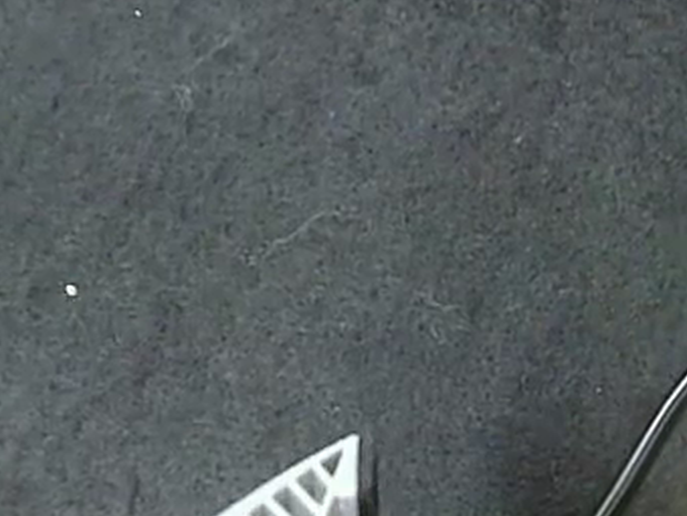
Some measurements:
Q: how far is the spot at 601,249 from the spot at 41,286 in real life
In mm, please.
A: It's about 105 millimeters.
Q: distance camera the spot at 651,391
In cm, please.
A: The camera is 15.9 centimeters from the spot at 651,391.
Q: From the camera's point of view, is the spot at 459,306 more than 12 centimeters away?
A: Yes.
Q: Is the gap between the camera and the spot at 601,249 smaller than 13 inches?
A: Yes.
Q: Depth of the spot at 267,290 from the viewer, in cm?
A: Depth: 17.2 centimeters.
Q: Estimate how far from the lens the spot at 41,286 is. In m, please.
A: Its depth is about 0.178 meters.
